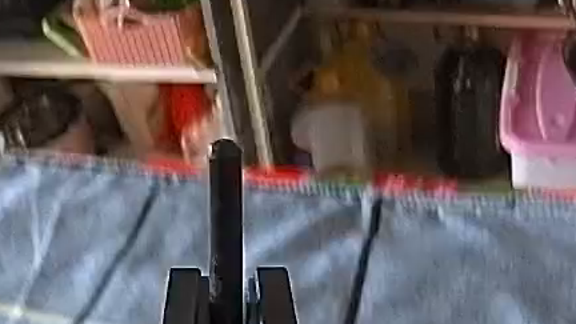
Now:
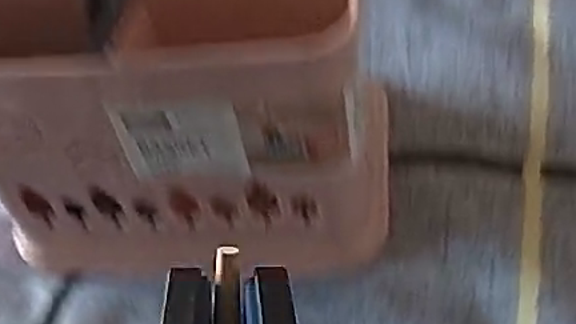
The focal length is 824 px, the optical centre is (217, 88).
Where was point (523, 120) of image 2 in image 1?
out of view
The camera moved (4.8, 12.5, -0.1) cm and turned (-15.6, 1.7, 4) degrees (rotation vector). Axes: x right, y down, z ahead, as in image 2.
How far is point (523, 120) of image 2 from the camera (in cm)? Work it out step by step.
Match in image 1: out of view, so can't triangulate
Depth by eye ≈ 31.4 cm
